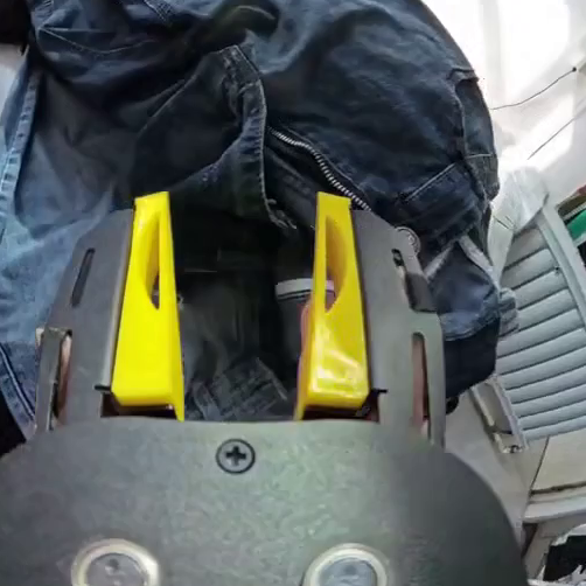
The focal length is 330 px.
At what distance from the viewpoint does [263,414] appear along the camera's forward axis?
0.967 ft

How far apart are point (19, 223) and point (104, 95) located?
0.18m

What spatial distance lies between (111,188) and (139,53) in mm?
147

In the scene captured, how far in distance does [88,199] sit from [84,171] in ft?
0.14

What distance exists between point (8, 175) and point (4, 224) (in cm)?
5.6

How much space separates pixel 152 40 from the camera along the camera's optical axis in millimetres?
237

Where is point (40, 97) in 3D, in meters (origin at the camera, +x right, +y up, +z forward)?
(-0.307, 0.225, 0.267)

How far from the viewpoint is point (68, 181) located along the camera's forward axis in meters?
0.28

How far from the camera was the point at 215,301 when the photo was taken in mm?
300

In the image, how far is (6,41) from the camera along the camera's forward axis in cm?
26.6

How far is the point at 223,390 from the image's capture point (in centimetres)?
30.1

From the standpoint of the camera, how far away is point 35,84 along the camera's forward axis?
25.9 centimetres

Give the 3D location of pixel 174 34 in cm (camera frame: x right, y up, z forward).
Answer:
(-10.8, 24.6, 23.3)

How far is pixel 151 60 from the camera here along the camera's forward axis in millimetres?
243

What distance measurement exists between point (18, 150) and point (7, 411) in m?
0.27

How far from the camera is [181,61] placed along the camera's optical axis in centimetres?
24.3

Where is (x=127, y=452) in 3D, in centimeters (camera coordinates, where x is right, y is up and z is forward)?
(-2.6, -2.8, 4.9)

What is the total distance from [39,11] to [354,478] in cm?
54.8
